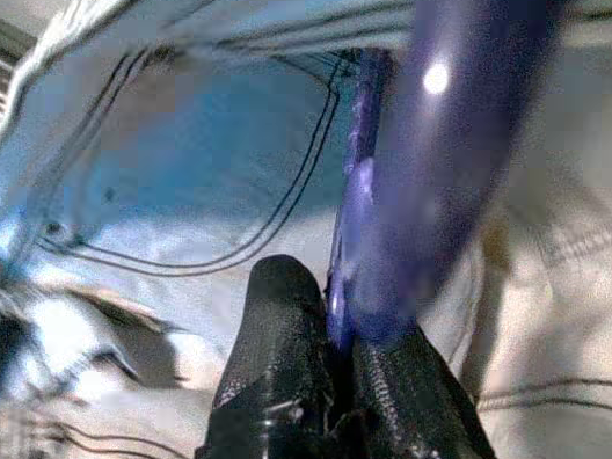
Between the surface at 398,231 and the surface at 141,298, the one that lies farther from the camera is the surface at 141,298.
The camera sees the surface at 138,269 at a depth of 24.1 cm.
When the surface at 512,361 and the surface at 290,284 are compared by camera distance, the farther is the surface at 512,361.
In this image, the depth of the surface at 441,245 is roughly 6.6 cm.
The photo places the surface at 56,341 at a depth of 23.3 cm.
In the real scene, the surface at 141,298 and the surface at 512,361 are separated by 19.0 cm, point to point.
